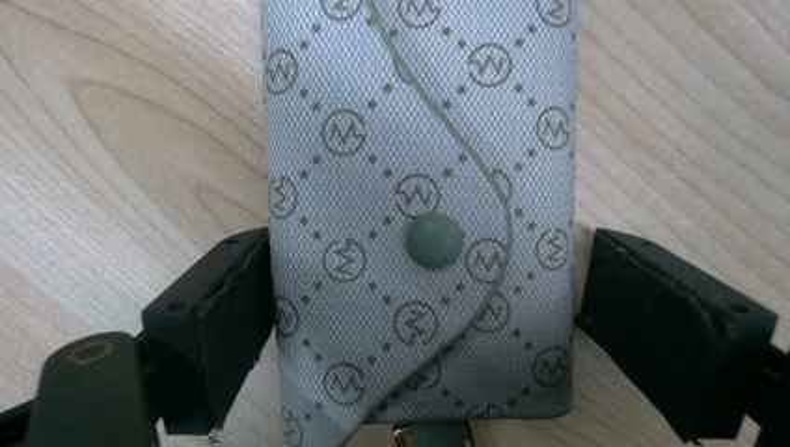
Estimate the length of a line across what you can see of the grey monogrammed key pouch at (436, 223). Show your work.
True size ≈ 6.0 cm
Opposite edges: (271, 223), (571, 223)
Size in the image = 571 - 271 = 300 px
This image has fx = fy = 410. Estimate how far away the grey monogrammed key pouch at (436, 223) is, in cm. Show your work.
Depth = focal length × true size / size in the image = 410 × 6.0 / 300 = 8.2 cm
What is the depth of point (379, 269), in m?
0.08
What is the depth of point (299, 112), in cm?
7.7
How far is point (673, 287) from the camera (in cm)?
6.6
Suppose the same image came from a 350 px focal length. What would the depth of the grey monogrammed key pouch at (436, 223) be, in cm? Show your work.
Depth = focal length × true size / size in the image = 350 × 6.0 / 300 = 7.0 cm
